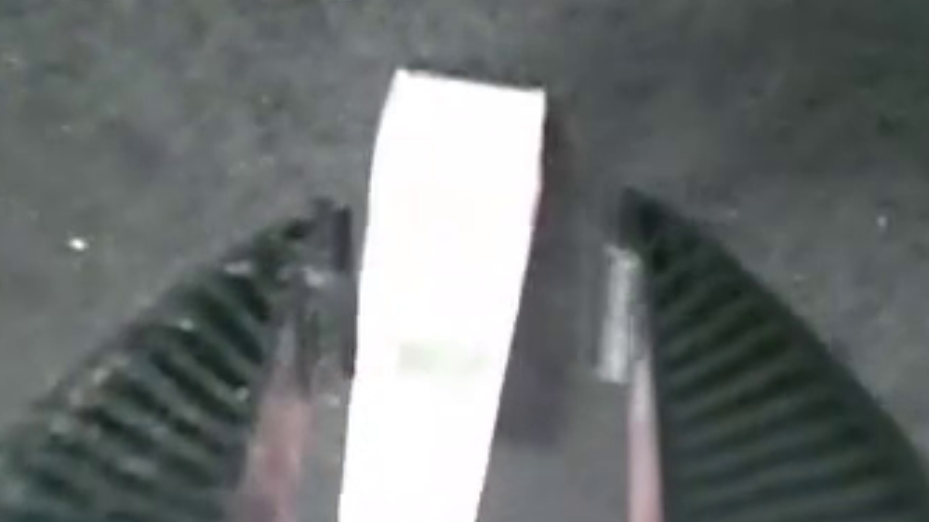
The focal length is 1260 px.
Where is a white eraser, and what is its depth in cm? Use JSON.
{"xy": [439, 305], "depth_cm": 12.2}
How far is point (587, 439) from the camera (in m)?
0.16
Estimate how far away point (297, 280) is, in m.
0.12
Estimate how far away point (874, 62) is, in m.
0.12
